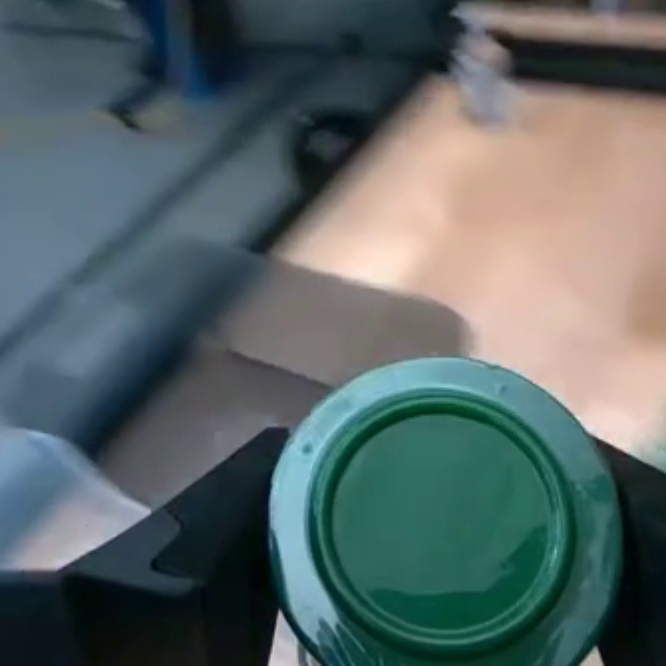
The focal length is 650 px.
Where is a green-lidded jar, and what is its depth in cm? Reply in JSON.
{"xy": [446, 513], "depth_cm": 7.9}
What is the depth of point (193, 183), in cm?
218.2
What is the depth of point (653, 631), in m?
0.076
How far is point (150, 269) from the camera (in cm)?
36.4
